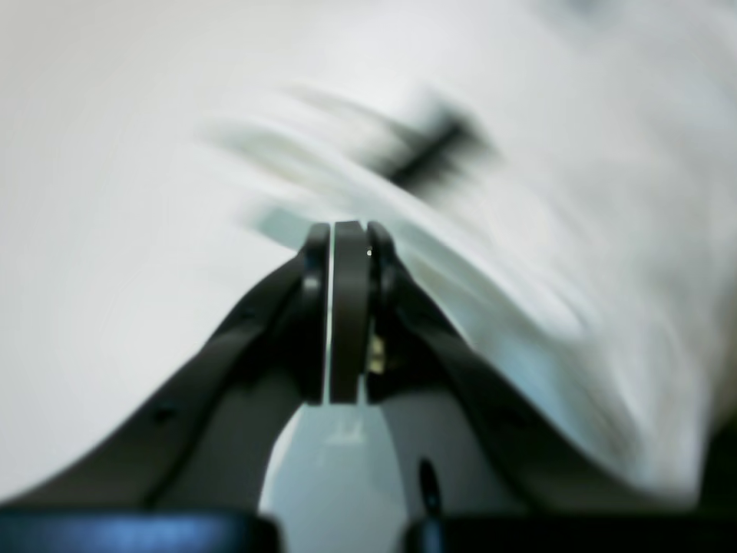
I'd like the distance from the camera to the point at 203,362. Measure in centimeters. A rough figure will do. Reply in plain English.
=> From the lens, the point at 203,362 is about 7 cm away.
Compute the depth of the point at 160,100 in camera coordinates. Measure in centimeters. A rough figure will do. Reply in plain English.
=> The range from the camera to the point at 160,100 is 21 cm.
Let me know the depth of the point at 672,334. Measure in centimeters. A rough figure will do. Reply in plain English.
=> The photo places the point at 672,334 at a depth of 19 cm.
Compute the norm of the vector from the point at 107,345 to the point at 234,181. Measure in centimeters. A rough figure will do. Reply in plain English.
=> The estimated distance from the point at 234,181 to the point at 107,345 is 10 cm.
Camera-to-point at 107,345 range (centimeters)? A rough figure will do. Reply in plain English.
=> The camera sees the point at 107,345 at a depth of 20 cm.
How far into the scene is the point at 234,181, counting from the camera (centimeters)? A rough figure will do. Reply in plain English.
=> The camera is separated from the point at 234,181 by 21 cm.
